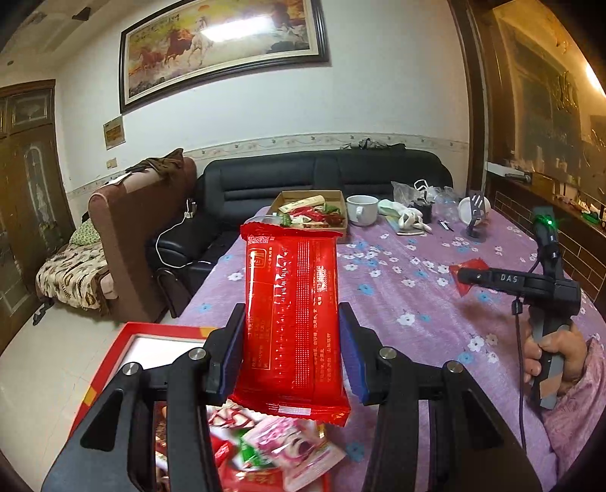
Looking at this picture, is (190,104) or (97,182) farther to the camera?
(97,182)

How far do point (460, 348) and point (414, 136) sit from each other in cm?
179.7

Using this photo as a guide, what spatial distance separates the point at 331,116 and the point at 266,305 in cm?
176.6

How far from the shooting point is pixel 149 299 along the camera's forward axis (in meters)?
1.177

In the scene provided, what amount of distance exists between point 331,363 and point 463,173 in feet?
7.270

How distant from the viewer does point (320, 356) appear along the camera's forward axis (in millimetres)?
98

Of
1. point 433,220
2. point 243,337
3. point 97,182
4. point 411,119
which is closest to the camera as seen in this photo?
point 243,337

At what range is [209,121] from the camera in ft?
5.128

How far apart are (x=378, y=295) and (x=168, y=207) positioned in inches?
54.96

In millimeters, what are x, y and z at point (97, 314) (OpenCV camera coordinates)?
(-1587, 537, 1239)

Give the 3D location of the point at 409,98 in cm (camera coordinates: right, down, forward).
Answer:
(85.4, -115.9, 143.7)

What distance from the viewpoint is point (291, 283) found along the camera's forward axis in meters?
0.115

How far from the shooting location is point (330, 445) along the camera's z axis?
0.443 feet

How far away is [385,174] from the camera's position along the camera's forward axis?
1.470 meters

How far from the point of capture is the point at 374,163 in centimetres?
147.7

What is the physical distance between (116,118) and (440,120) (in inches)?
115.35

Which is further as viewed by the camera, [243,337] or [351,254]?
[351,254]

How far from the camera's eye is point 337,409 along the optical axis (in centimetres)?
8.6

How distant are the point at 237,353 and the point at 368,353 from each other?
5.1 centimetres

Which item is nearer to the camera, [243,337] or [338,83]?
[243,337]

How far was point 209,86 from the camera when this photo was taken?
142.5cm

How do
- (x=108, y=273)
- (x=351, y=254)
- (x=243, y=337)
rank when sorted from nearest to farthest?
(x=243, y=337) < (x=351, y=254) < (x=108, y=273)

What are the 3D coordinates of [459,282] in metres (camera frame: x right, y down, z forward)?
(0.205, 0.046, 0.255)
